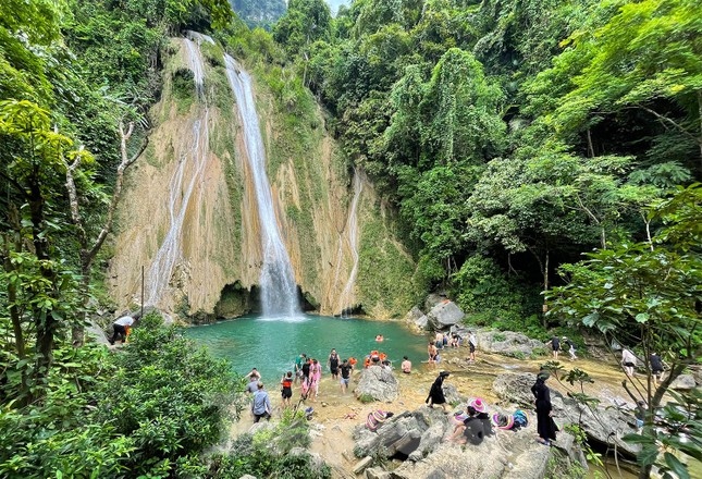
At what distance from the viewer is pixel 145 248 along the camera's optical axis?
17.1m

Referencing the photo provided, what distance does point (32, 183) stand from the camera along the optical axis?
8.66 feet

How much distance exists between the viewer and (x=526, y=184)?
13.4 meters

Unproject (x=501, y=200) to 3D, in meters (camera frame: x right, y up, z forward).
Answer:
(6.87, 1.77, 14.44)

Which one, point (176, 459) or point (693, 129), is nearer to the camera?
point (176, 459)

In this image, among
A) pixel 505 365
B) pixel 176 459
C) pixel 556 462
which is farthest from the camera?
pixel 505 365

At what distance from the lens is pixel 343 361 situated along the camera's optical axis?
10.2 meters

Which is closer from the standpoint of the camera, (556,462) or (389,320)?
(556,462)

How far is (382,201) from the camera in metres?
24.3

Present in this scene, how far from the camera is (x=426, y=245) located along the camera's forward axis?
66.2 feet

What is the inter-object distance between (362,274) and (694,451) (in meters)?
20.6

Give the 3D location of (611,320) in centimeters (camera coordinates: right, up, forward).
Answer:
(191, -60, 232)

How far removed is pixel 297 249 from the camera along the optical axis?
72.2 feet

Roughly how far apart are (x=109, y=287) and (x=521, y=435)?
59.9 feet

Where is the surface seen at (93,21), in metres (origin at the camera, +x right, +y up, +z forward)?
(-14.19, 12.00, 17.36)

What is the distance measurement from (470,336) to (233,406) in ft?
32.5

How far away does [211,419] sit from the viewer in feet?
12.3

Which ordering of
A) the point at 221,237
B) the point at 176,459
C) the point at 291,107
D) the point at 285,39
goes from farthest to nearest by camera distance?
the point at 285,39 > the point at 291,107 > the point at 221,237 > the point at 176,459

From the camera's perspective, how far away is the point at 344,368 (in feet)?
29.7

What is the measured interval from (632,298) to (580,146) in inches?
655

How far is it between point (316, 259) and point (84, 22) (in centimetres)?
1877

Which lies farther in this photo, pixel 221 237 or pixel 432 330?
pixel 221 237

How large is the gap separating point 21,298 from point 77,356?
4.29 ft
